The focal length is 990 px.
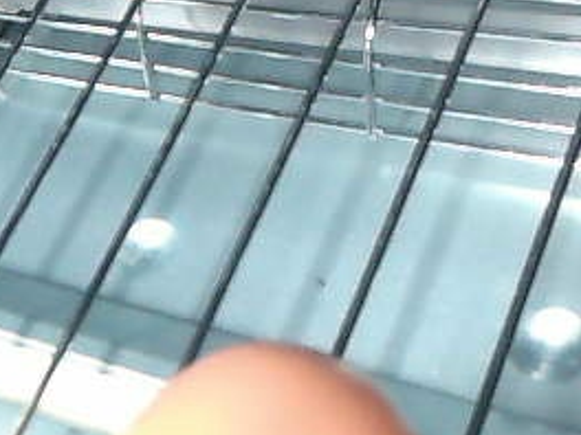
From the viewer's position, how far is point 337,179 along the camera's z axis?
23.4cm

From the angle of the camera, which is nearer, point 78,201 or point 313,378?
point 313,378

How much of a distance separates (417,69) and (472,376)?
0.08 m

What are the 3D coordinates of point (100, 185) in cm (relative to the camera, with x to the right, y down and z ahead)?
(-4.9, -0.8, 25.6)

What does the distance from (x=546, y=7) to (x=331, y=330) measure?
84 mm

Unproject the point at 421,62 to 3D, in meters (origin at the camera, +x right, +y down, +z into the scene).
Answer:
(0.030, -0.035, 0.234)

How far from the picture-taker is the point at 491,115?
0.740 feet

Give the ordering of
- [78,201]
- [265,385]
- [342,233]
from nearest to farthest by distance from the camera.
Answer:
[265,385]
[342,233]
[78,201]

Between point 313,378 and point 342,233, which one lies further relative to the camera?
point 342,233

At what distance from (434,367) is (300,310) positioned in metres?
0.03

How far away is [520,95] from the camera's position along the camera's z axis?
0.741 ft

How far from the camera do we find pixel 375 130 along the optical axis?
0.779 ft

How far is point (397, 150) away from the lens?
0.770 feet

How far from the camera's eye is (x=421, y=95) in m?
0.23

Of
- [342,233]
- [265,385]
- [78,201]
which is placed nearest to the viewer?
[265,385]

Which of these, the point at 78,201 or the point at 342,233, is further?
the point at 78,201

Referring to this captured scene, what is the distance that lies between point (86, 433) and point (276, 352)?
0.12 metres

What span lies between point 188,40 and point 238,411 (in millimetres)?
165

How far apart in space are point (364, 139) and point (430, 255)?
0.04 meters

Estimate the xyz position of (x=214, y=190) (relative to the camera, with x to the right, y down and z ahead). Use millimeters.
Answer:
(-19, -7, 244)

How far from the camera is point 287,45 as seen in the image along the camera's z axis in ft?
0.81

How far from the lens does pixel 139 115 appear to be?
267mm

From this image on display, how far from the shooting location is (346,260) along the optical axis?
8.70 inches
